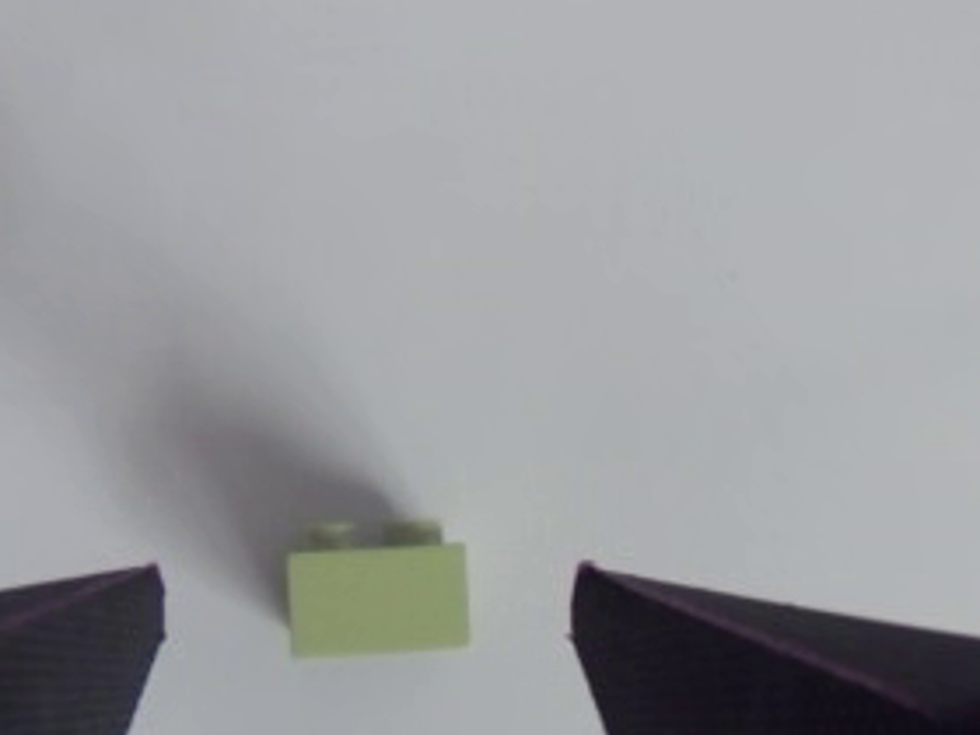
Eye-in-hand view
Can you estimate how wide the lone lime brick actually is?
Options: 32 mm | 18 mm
18 mm

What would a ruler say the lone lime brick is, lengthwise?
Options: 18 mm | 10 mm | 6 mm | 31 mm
31 mm

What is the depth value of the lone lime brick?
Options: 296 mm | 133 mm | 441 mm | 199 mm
133 mm

